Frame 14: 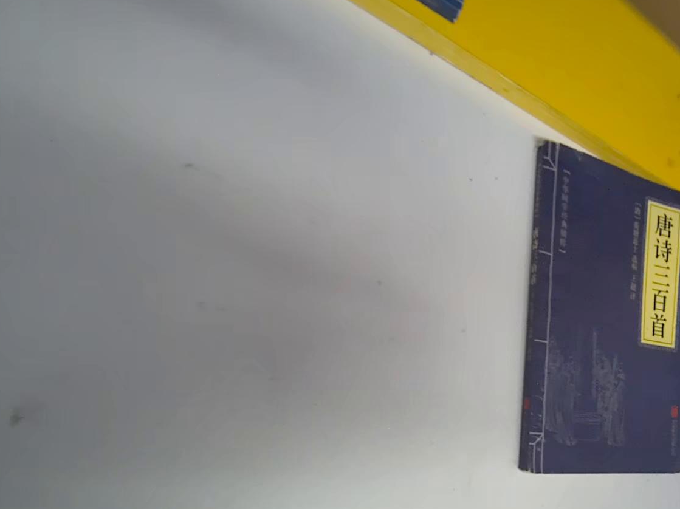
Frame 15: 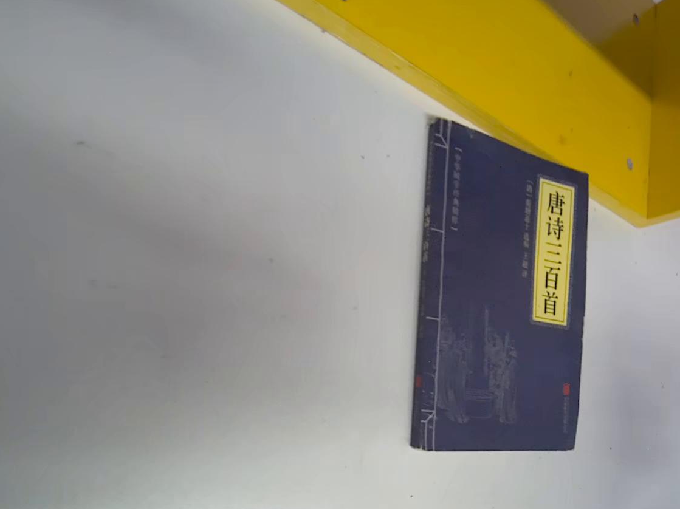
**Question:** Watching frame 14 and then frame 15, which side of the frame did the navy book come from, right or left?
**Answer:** right

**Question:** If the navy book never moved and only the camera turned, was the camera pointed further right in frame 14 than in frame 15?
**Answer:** no

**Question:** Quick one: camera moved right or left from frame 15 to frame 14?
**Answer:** left

